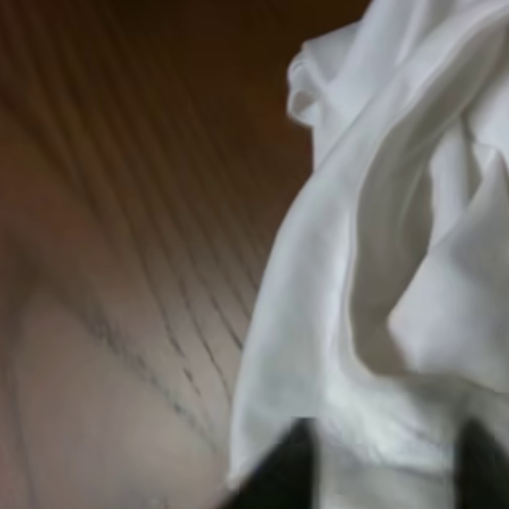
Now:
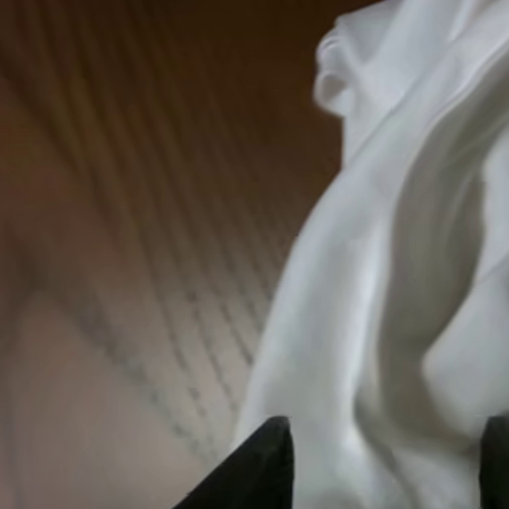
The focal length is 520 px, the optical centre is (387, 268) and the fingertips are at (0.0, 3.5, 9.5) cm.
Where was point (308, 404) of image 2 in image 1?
[296, 366]
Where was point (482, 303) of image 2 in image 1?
[431, 273]
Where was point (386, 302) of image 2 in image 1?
[355, 280]
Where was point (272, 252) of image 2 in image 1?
[253, 244]
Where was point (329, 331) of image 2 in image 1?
[310, 302]
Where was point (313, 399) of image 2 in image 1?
[299, 362]
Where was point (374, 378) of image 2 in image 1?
[348, 337]
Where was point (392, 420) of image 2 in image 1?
[365, 372]
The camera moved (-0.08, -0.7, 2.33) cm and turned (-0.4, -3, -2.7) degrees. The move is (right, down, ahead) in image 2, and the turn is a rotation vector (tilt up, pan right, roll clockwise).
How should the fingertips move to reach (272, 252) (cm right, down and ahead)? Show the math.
Match in image 1: (253, 244)
Lens distortion: small
Corrected for the turn = (253, 244) rotated by (0.4, 3, 2.7) degrees = (283, 235)
Disparity in y = 235 - 252 = -17 px
Pixels from centre = 235 - 268 = -33 px
Depth = (focal length × move down - pixels from centre × move ahead) / disparity = (520 × (-0.7) - (-33) × 2.33) / (-17) = (-364 - (-76.89)) / (-17) = -287.11 / (-17) = 16.9 cm
Right of the camera = (x - centre x) × depth / focal length = (272 - 387) × 16.9 / 520 = -3.7 cm
Down from the camera = (y - centre y) × depth / focal length = (252 - 268) × 16.9 / 520 = -0.5 cm
From the fingertips = (right, down, depth) - fingertips = (-3.7, -0.5, 16.9) - (0.0, 3.5, 9.5) = (-3.7, -4.0, 7.4) cm
Is that point where the fingertips would close? no
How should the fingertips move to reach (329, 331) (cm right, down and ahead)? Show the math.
Match in image 1: (310, 302)
Lens distortion: small
Corrected for the turn = (310, 302) rotated by (0.4, 3, 2.7) degrees = (336, 295)
Disparity in y = 295 - 331 = -36 px
Pixels from centre = 295 - 268 = 27 px
Depth = (focal length × move down - pixels from centre × move ahead) / disparity = (520 × (-0.7) - 27 × 2.33) / (-36) = (-364 - 62.91) / (-36) = -426.91 / (-36) = 11.9 cm
Right of the camera = (x - centre x) × depth / focal length = (329 - 387) × 11.9 / 520 = -1.3 cm
Down from the camera = (y - centre y) × depth / focal length = (331 - 268) × 11.9 / 520 = 1.4 cm
From the fingertips = (right, down, depth) - fingertips = (-1.3, 1.4, 11.9) - (0.0, 3.5, 9.5) = (-1.3, -2.1, 2.4) cm
Is that point where the fingertips would close? no
